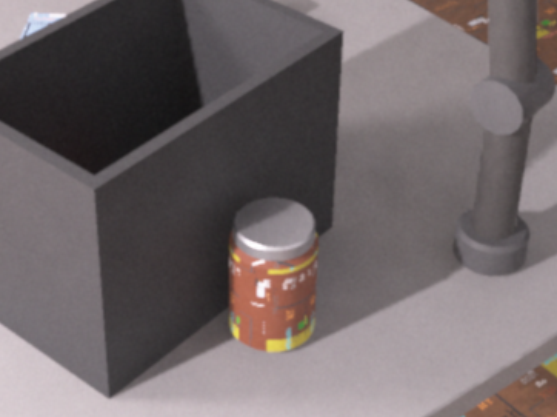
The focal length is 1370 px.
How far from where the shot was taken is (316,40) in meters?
1.171

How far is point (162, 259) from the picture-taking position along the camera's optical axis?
1113mm

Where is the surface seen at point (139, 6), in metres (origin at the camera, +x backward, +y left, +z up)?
(-1.252, 0.128, 0.186)

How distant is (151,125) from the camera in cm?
134.5

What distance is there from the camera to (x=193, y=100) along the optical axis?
4.430 ft

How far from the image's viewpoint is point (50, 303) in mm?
1129

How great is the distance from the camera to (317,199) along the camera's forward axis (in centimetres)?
127.6

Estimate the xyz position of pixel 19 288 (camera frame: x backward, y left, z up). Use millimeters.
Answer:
(-1152, 219, -67)

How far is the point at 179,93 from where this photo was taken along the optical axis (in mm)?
1358

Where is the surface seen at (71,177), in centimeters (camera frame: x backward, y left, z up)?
(-101.5, 15.4, 2.3)

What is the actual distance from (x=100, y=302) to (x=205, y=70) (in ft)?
1.068

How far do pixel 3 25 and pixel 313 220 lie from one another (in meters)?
0.624

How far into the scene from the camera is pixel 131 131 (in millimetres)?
1323

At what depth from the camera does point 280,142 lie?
46.50 inches
